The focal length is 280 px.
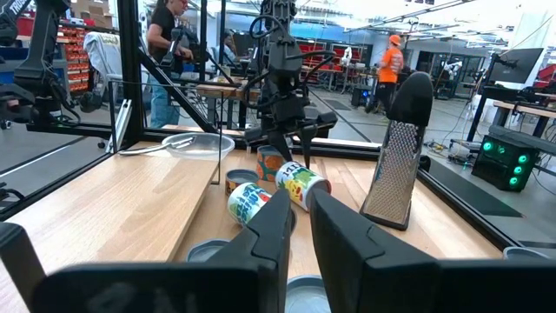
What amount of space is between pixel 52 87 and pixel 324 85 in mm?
4513

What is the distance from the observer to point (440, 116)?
14.737 ft

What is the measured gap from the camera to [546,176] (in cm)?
325.6

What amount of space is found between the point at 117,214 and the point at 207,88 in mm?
1451

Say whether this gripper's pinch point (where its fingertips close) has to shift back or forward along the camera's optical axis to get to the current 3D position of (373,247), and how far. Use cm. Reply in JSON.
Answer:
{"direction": "back", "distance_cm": 4.7}

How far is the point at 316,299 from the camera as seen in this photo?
0.896 ft

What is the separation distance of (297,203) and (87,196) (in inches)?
12.06

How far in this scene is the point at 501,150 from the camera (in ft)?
9.269

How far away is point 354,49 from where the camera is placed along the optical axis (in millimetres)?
4637

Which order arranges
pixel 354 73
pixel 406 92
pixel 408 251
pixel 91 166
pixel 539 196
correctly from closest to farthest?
1. pixel 408 251
2. pixel 406 92
3. pixel 91 166
4. pixel 539 196
5. pixel 354 73

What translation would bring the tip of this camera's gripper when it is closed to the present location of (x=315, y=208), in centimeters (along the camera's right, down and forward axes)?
(0.2, -0.1, -1.5)

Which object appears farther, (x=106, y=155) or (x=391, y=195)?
(x=106, y=155)

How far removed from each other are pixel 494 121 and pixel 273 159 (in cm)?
382.8

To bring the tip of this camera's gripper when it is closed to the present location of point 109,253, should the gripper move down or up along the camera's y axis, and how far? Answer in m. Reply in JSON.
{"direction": "down", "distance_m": 0.077}

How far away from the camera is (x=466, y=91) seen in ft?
14.932

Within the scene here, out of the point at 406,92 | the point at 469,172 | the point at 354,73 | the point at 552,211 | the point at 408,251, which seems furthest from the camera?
the point at 354,73

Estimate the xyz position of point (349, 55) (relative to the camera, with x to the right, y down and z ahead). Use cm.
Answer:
(118.0, -165.5, 458.0)

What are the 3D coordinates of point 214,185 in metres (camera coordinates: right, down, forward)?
(-0.122, 0.055, 0.544)

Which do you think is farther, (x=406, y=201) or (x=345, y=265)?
(x=406, y=201)

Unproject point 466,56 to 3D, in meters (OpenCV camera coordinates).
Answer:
(3.014, -1.593, 4.454)

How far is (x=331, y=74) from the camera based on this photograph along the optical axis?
477.4 centimetres

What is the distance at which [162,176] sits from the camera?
450mm

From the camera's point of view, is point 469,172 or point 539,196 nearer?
point 539,196

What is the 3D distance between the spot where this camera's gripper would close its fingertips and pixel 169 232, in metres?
0.255

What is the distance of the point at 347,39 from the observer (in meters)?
4.588

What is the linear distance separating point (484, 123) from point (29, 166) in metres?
4.436

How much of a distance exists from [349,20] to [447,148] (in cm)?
247.8
